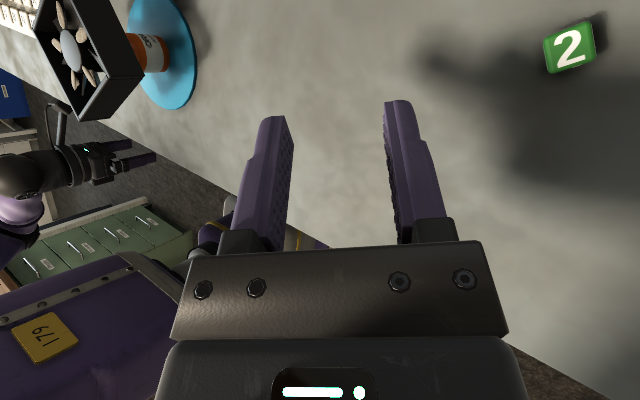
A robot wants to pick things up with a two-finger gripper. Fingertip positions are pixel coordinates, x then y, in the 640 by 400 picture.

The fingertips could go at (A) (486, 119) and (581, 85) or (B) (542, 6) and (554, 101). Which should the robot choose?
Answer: B

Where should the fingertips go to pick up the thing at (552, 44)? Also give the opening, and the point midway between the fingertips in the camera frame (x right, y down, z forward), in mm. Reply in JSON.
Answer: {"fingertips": [[516, 68], [628, 27]], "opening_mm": 39, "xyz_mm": [110, -67, 138]}

